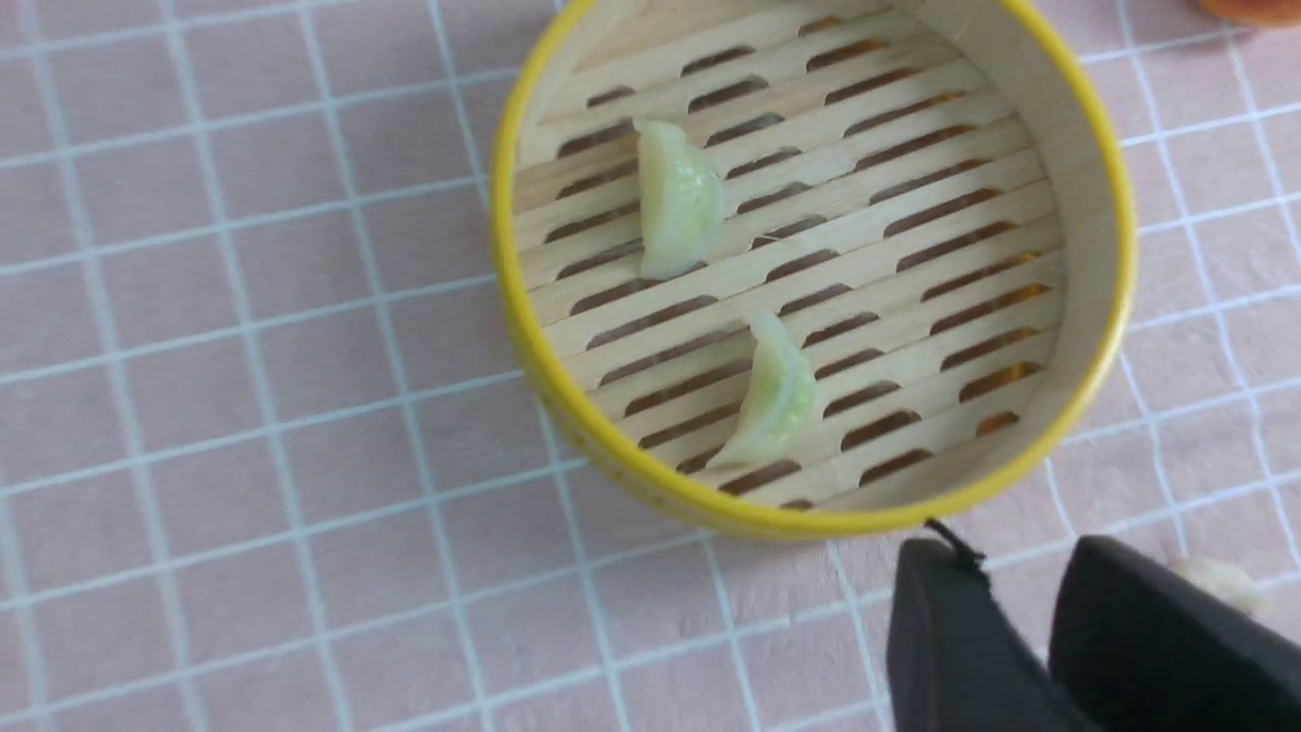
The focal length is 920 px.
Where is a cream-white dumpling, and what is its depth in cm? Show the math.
Location: (684, 204)
Edge pixels: (679, 127), (684, 271)
Apparent span = √((684 - 679)² + (271 - 127)²) = 144 px
Actual span ≈ 5.1 cm
Depth = focal length × actual span / apparent span = 920 × 5.1 / 144 = 32.6 cm
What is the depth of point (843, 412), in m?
0.335
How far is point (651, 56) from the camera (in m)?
0.346
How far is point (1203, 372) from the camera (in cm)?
39.2
